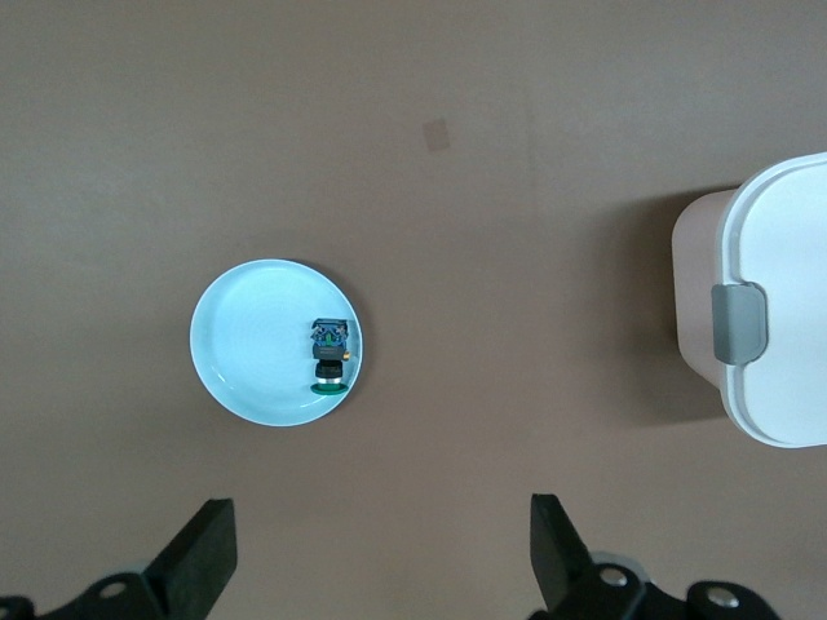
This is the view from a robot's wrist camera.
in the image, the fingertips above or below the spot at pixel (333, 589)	above
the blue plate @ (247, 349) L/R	left
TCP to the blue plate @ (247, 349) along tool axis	0.387 meters
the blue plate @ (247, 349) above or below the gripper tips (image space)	above
